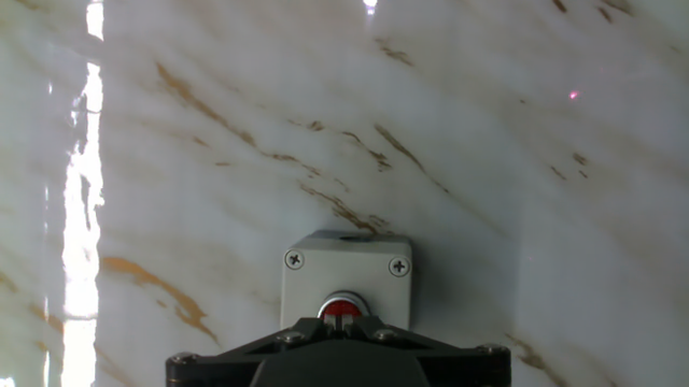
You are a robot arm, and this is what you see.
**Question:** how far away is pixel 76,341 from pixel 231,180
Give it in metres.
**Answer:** 0.162 metres or so.

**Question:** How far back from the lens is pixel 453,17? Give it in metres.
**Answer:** 0.304 metres.

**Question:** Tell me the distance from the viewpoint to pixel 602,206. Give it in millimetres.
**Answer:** 297 millimetres from the camera.

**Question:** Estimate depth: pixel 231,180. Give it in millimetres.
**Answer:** 325 millimetres, roughly.

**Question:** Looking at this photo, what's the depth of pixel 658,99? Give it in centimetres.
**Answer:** Around 29.1 centimetres.

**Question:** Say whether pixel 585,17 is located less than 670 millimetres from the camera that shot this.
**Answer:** yes

